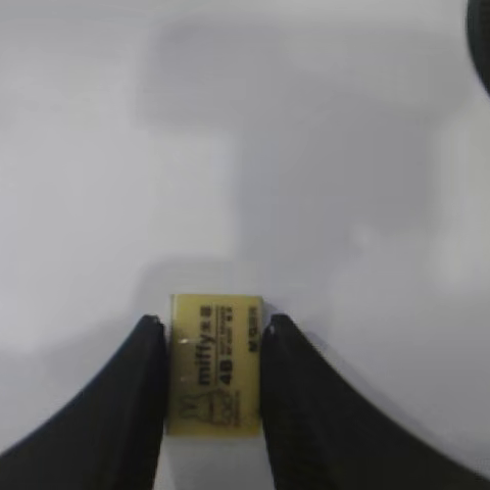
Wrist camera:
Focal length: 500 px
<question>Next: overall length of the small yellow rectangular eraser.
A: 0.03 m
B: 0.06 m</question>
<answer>A: 0.03 m</answer>
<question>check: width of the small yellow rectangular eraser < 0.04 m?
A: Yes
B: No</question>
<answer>A: Yes</answer>
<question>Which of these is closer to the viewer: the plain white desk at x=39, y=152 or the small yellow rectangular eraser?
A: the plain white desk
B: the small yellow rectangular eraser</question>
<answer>B: the small yellow rectangular eraser</answer>
